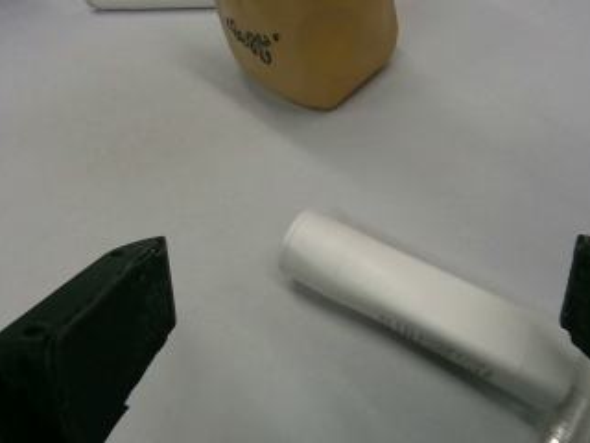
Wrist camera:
**What is the depth value of the point at <301, 386>?
(A) 0.195 metres
(B) 0.124 metres**
(B) 0.124 metres

**The point at <474, 93> closer than the point at <165, 355>?
(A) No
(B) Yes**
(A) No

**The point at <454, 351> and the point at <535, 130>: which one is nearer to the camera?
(A) the point at <535, 130>
(B) the point at <454, 351>**
(B) the point at <454, 351>

**ok so the point at <170, 111> and the point at <28, 39>, which one is further away from the camera in this shot
(A) the point at <170, 111>
(B) the point at <28, 39>**
(B) the point at <28, 39>

**In three-dimensional space, how far apart are the point at <474, 93> and the point at <454, 351>?
(A) 0.028 metres
(B) 0.013 metres
(C) 0.058 metres
(D) 0.122 metres**
(D) 0.122 metres

**Can you measure the point at <535, 130> to the point at <170, 111>?
(A) 0.170 metres
(B) 0.246 metres
(C) 0.118 metres**
(A) 0.170 metres

